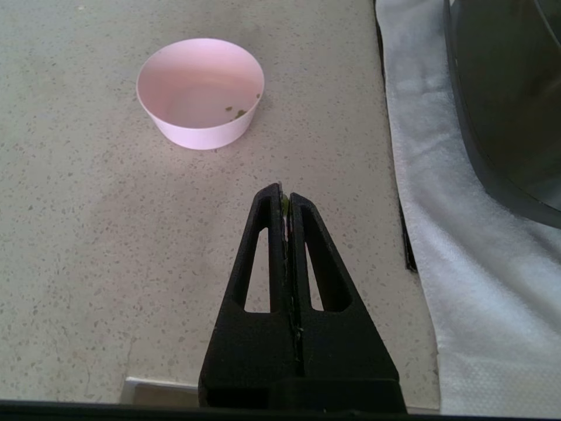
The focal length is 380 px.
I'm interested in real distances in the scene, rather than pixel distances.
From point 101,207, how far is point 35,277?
7.8cm

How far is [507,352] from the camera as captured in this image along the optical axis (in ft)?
0.95

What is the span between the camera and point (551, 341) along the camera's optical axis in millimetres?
297

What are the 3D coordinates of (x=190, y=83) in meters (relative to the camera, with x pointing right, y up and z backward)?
(-0.098, 0.137, -0.406)

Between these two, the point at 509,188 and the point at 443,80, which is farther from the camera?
the point at 443,80

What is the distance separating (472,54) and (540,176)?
105 mm

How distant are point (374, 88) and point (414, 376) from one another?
292mm

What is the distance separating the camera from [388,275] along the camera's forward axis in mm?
318

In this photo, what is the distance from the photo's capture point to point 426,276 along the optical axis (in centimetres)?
31.8

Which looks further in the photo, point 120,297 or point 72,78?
point 72,78

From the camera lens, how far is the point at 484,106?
30.0 cm

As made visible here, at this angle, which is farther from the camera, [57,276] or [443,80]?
[443,80]

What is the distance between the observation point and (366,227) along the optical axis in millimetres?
339

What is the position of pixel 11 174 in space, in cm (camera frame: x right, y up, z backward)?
(-25.2, 3.4, -33.3)

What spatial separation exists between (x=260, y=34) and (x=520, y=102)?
0.30 m

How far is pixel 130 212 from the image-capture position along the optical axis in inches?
12.81

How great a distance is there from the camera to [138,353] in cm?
27.0

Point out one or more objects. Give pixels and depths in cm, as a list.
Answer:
- white towel (482, 281): 31.6 cm
